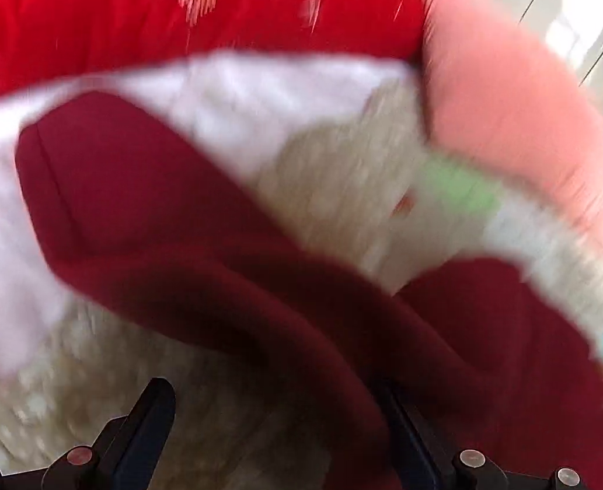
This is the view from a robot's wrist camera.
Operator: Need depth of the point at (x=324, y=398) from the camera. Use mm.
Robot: Approximately 96 millimeters.
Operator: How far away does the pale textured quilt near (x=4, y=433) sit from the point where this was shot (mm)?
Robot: About 83 millimeters.
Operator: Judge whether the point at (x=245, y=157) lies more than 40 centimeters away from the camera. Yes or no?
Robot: No
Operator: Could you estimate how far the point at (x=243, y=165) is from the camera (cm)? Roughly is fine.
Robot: Looks like 22 centimeters.
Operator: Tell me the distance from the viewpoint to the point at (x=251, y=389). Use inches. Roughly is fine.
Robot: I'd say 5 inches.
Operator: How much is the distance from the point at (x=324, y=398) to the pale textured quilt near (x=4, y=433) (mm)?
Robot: Best guess: 117 millimeters.
